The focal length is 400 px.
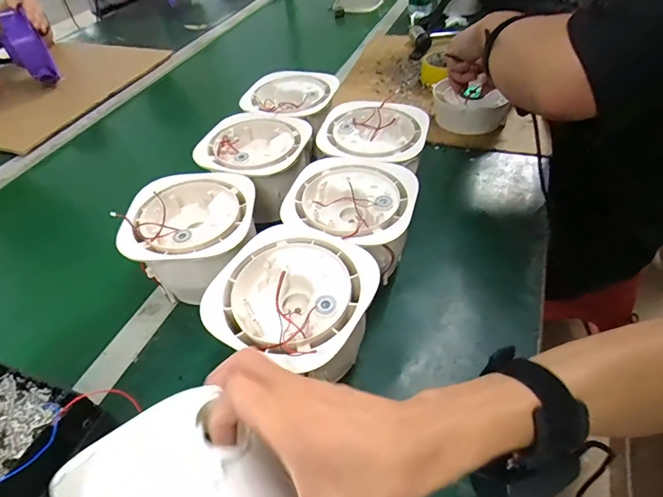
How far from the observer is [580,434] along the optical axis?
241mm

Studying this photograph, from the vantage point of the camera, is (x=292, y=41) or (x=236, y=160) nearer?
(x=236, y=160)

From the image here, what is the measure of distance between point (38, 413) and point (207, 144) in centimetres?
35.8

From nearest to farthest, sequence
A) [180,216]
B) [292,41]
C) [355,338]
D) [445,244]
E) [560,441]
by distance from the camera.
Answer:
[560,441]
[355,338]
[180,216]
[445,244]
[292,41]

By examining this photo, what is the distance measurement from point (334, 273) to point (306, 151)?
25.1 cm

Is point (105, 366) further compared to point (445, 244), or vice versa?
point (445, 244)

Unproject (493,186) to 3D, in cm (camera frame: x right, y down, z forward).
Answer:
(24.1, -9.2, 59.9)

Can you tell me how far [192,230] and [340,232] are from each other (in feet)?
0.518

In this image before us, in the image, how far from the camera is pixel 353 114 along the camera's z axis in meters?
0.585

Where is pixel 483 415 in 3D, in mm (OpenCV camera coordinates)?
(87, 95, 230)

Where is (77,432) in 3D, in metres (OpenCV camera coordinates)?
(-0.204, 0.148, 0.324)

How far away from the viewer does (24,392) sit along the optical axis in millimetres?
345

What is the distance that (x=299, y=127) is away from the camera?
1.843ft

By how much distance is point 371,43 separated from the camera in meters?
1.022

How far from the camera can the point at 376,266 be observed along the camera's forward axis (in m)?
0.363

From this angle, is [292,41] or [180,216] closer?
[180,216]

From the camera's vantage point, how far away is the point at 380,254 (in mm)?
431

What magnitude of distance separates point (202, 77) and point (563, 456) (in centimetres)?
187.0

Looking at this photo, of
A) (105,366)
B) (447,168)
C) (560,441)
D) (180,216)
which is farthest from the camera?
(447,168)

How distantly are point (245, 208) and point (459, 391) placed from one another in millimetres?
296

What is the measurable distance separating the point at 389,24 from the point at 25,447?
1.215m

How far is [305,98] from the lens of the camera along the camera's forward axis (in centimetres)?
62.4

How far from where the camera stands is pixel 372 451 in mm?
212
